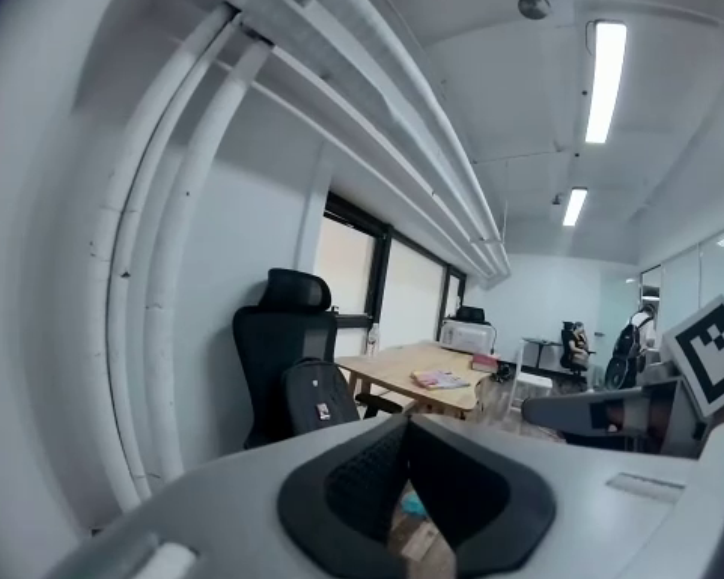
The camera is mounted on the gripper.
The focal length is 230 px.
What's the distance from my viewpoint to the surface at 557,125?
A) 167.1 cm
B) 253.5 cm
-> A
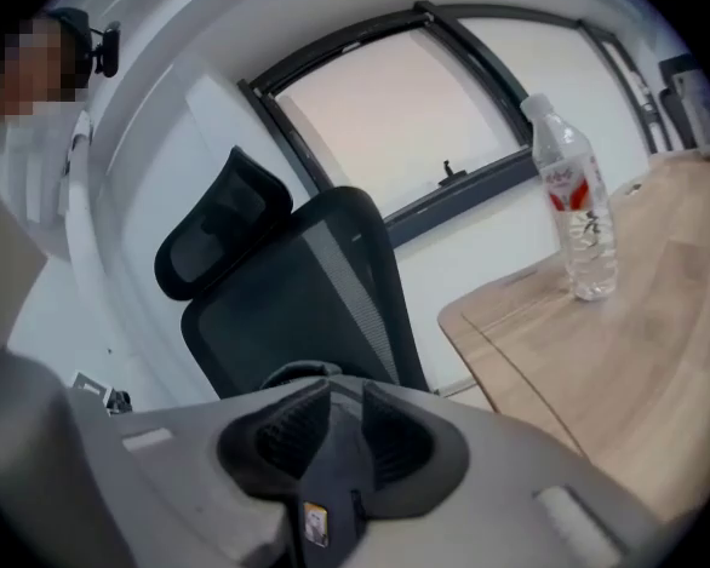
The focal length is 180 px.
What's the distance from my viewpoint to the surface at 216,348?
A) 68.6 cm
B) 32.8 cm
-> B
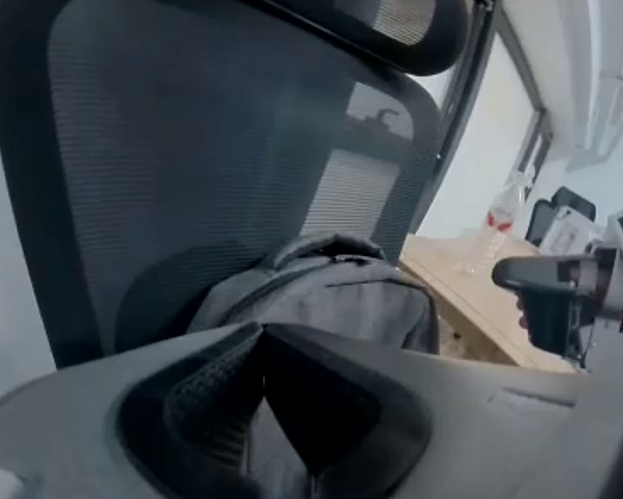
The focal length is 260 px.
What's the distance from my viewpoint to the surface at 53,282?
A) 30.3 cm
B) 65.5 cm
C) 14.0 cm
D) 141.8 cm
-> C
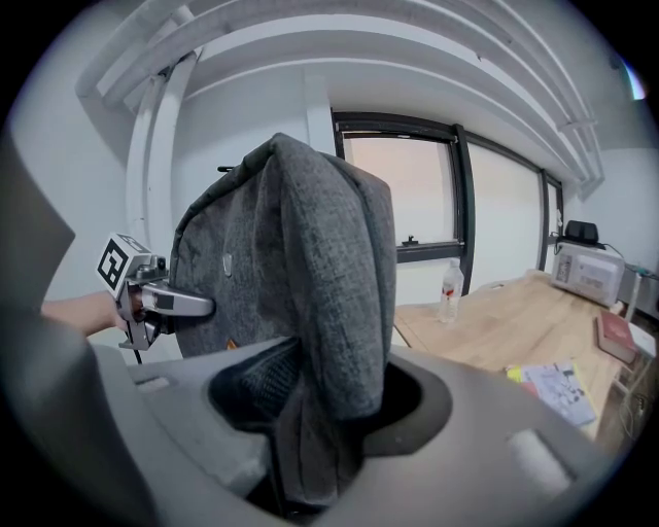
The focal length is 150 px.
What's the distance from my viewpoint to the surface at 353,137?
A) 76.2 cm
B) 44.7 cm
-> A
